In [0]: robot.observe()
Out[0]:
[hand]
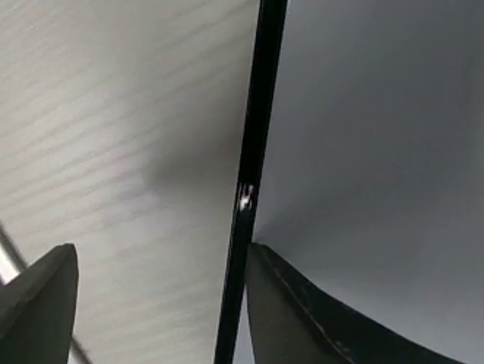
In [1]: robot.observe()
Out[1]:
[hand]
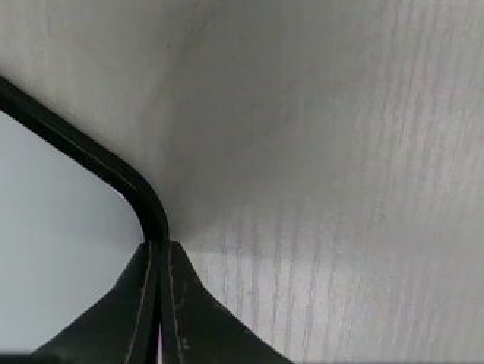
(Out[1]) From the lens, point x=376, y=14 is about 4.8 in away.
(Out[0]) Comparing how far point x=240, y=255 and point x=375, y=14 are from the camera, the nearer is point x=375, y=14.
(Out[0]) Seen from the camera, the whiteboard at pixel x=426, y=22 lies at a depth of 4.8 in.
